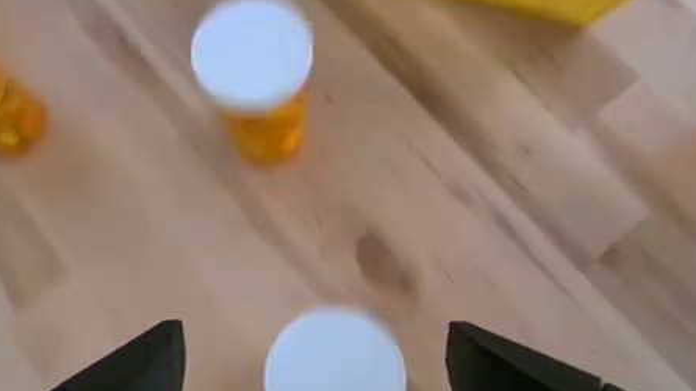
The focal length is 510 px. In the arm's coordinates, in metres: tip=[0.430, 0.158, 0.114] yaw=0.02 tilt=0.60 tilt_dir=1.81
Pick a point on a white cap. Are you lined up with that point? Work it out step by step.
White cap: at (337, 379)
Going straight down, the gripper lands at: (333, 348)
Error right in the image ≈ 0.001 m
Error up in the image ≈ -0.010 m
Image right, in the arm's axes = (cos(yaw), sin(yaw)) = (cos(0.02), sin(0.02)) = (1.000, 0.020)
Image up, in the arm's axes = (-sin(yaw), cos(yaw)) = (-0.020, 1.000)
Move = error right × image right + error up × image up = 0.001 × (1.000, 0.020) + (-0.010) × (-0.020, 1.000) = (0.001, -0.010) m
Target = tip + move = (0.430, 0.158) + (0.001, -0.010) = (0.431, 0.148) m
Length of the move = √(0.001² + (-0.010)²) = 0.010 m
Lined up (within 0.02 m)? 0.010 < 0.02, so yes
